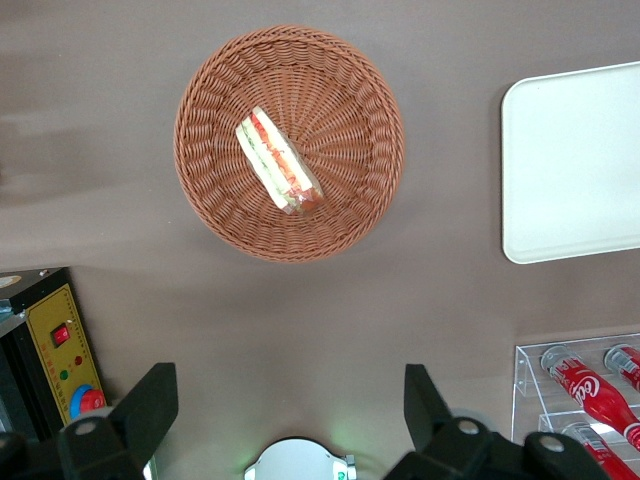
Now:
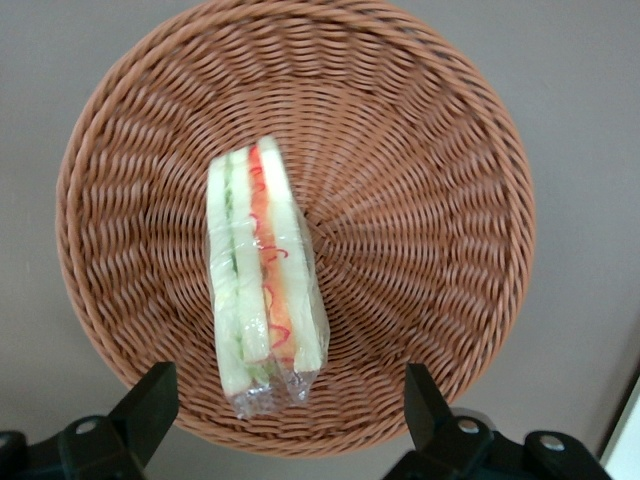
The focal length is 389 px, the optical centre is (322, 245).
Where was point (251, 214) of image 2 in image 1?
[262, 142]
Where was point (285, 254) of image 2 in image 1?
[283, 151]
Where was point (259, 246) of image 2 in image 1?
[271, 153]
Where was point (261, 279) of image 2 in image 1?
[277, 165]
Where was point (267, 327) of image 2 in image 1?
[286, 180]
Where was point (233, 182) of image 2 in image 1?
[249, 133]
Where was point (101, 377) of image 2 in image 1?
[226, 264]
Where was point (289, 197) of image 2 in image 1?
[277, 130]
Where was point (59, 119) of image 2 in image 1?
[157, 142]
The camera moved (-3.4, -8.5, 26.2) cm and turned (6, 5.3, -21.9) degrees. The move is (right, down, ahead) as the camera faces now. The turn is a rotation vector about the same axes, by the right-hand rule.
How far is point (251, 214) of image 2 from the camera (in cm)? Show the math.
Match in image 1: (262, 142)
Lens distortion: small
Without the rotation = (262, 142) rotated by (-6, -5.3, 21.9) degrees = (262, 161)
Parallax in y = 161 - 214 = -53 px
Pixels from centre = 161 - 245 = -84 px
Depth = (focal length * move down - pixels from centre * move ahead) / parallax = (389 * (-8.5) - (-84) * 26.2) / (-53) = (-3306.5 - (-2200.8)) / (-53) = -1105.7 / (-53) = 20.9 cm
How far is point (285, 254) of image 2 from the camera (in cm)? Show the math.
Match in image 1: (283, 151)
Lens distortion: small
Without the rotation = (283, 151) rotated by (-6, -5.3, 21.9) degrees = (278, 177)
Parallax in y = 177 - 254 = -77 px
Pixels from centre = 177 - 245 = -68 px
Depth = (focal length * move down - pixels from centre * move ahead) / parallax = (389 * (-8.5) - (-68) * 26.2) / (-77) = (-3306.5 - (-1781.6)) / (-77) = -1524.9 / (-77) = 19.8 cm
